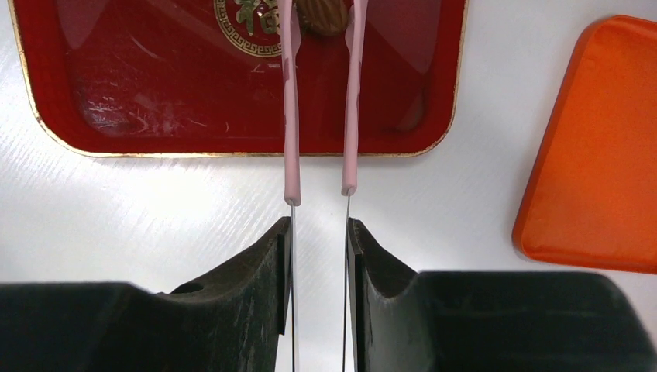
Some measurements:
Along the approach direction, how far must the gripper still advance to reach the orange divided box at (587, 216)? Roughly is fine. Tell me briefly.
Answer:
8 cm along the approach axis.
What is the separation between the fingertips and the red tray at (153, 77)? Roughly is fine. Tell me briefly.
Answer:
It's 14 cm.
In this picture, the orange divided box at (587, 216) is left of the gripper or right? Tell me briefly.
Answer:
I'd say right.
